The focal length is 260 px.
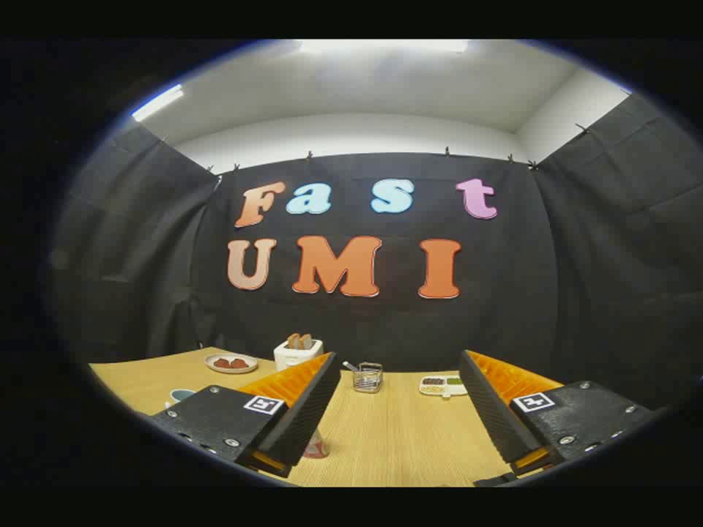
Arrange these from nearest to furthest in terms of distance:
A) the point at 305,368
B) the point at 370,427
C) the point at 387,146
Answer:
the point at 305,368
the point at 370,427
the point at 387,146

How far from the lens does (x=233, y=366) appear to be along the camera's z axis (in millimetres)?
636

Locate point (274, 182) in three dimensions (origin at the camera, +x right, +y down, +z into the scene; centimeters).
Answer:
(-43.6, -55.8, 123.6)

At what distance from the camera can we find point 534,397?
56mm

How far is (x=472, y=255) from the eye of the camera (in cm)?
80.8

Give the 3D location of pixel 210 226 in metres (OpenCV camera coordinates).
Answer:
(-0.833, -0.288, 1.262)

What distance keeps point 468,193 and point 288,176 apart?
0.896m

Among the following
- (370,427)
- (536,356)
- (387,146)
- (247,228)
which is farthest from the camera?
(387,146)

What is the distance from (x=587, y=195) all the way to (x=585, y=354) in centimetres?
75.7

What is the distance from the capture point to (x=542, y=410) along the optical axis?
46mm

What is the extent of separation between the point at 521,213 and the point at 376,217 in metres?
0.571

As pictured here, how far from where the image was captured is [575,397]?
45mm

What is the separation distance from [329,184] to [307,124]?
1131mm

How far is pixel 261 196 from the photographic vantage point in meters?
1.211

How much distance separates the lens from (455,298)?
775 millimetres

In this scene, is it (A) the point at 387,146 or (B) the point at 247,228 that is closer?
(B) the point at 247,228

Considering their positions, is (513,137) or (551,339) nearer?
(551,339)

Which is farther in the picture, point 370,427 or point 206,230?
point 206,230

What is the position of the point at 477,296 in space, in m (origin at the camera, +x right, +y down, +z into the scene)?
(0.408, 0.137, 0.759)

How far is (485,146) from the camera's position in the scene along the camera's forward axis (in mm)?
1239

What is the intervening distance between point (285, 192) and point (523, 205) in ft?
3.503

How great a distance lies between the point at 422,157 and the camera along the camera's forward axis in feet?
3.369

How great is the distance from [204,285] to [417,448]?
4.130 feet
